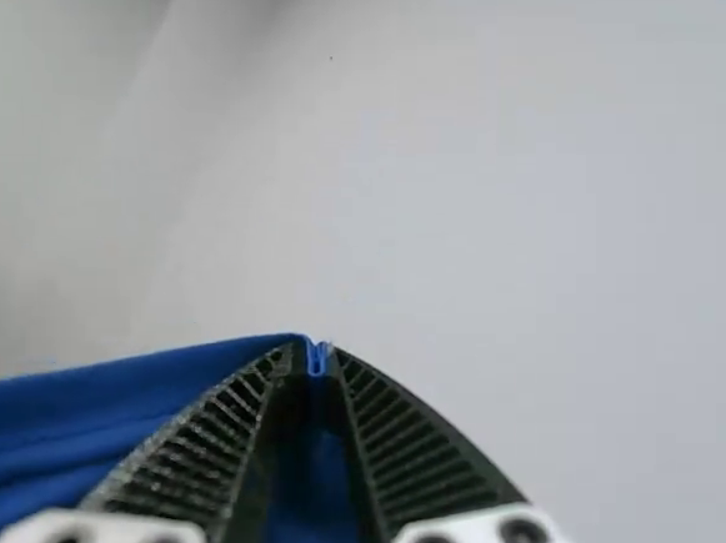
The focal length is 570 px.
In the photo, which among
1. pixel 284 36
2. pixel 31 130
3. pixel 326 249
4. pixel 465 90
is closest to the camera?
pixel 465 90

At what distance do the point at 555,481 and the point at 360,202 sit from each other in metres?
0.397

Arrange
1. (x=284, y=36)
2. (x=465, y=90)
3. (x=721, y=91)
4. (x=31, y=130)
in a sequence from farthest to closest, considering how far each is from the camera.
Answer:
1. (x=31, y=130)
2. (x=284, y=36)
3. (x=465, y=90)
4. (x=721, y=91)

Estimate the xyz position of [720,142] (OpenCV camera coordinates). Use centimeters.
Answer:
(29.5, -10.7, 47.5)

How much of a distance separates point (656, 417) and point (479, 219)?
0.253 meters

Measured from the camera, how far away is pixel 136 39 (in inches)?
46.92

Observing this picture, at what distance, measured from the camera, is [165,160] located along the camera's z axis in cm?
111.6

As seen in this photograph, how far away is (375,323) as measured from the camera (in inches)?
26.55

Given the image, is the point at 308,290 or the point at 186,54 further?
the point at 186,54

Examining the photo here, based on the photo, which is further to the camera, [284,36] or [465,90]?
[284,36]

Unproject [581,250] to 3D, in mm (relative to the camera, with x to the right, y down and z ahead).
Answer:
(202, -20, 530)

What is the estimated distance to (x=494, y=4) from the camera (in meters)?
0.662

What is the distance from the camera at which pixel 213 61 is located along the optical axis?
1.065 meters

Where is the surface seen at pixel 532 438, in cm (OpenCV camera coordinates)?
(15.2, 15.0, 52.0)

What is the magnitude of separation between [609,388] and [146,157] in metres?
1.004

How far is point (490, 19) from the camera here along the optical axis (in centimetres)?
66.2

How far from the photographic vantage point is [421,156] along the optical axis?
2.250 feet

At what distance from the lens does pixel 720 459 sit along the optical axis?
0.426 metres

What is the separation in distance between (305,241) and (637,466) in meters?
0.487

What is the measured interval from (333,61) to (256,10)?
10.39 inches

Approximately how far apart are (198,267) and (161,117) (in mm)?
389

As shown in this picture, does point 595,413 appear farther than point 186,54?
No

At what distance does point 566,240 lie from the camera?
542 mm
